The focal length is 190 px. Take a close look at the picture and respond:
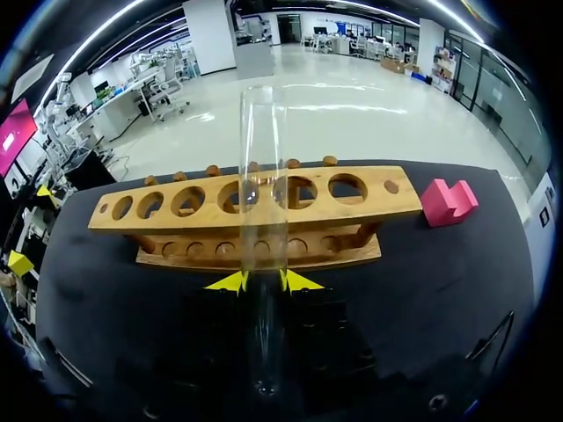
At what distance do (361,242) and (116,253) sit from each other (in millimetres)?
271

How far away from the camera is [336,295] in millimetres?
73

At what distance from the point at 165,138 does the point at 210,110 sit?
0.720m

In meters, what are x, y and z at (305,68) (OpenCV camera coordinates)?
(0.745, -2.884, 3.091)

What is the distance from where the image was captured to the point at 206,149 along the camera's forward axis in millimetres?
1601

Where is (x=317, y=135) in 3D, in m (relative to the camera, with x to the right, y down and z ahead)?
(0.432, -0.639, 1.601)

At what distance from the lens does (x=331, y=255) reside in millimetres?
143

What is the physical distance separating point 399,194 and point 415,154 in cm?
197.3

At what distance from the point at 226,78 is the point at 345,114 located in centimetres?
272.7

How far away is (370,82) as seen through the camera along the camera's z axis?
2.607m

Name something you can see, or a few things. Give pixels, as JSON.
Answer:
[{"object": "pink block", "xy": [448, 200]}]

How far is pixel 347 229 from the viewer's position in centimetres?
15.1

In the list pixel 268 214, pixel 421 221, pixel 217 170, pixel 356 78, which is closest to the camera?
pixel 268 214

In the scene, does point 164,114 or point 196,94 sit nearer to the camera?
point 164,114

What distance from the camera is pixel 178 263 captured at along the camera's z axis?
5.93 inches

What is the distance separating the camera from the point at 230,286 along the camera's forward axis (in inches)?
3.39

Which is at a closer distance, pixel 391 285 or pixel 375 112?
pixel 391 285

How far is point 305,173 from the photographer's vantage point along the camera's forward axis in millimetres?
99
